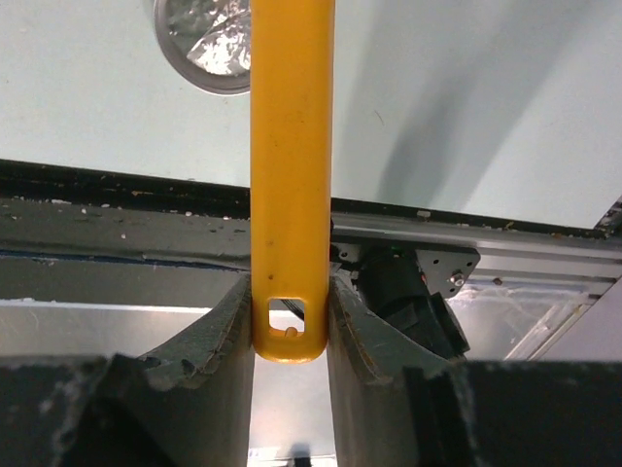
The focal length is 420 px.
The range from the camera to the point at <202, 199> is 36.1 centimetres.
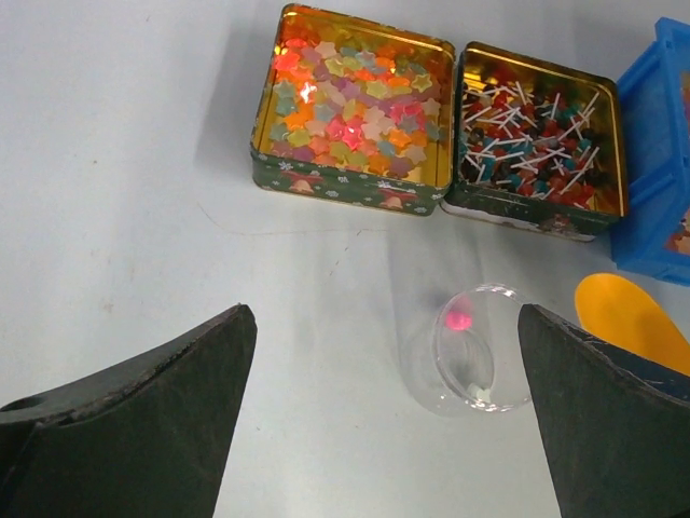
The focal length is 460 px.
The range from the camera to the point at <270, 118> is 44.6 centimetres.
